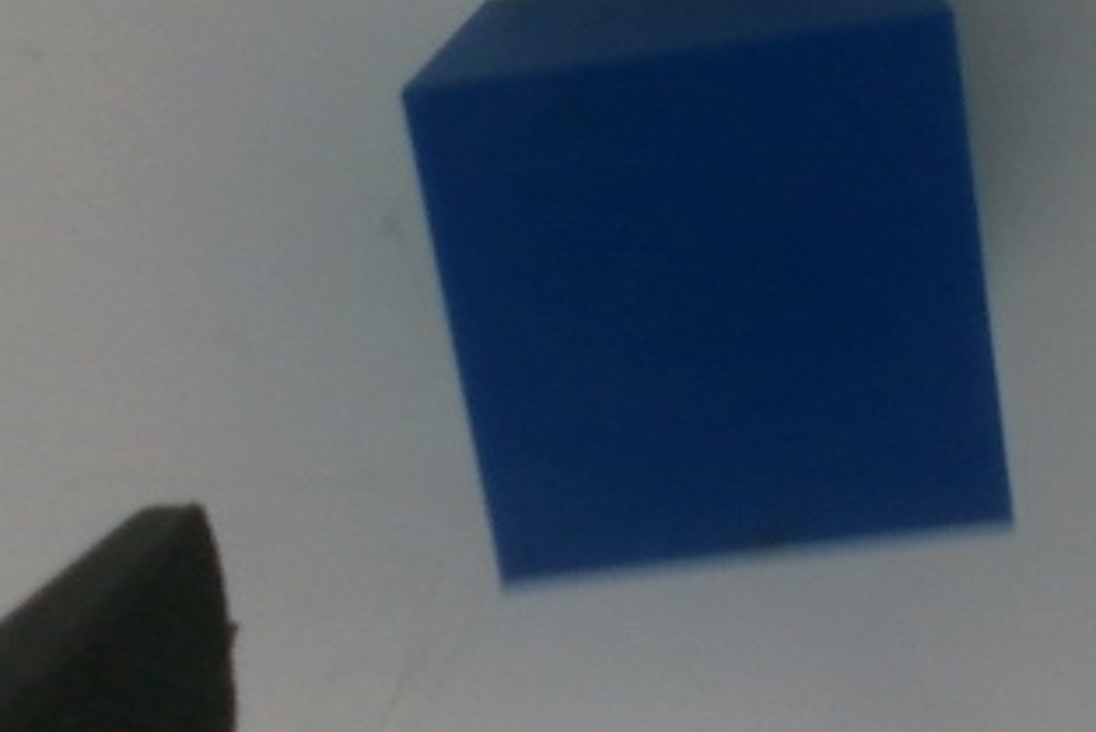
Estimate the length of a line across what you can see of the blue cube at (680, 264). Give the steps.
Real size ≈ 5.0 cm
Endpoints: (444, 292), (979, 229)
Size in the image = √((979 - 444)² + (292 - 229)²) = 539 px
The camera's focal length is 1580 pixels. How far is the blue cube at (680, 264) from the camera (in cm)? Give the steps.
Depth = focal length · real size / size in the image = 1580 · 5.0 / 539 = 14.7 cm
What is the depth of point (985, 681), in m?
0.213
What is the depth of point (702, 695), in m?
0.215
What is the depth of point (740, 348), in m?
0.146
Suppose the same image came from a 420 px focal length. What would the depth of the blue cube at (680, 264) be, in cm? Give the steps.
Depth = focal length · real size / size in the image = 420 · 5.0 / 539 = 3.9 cm
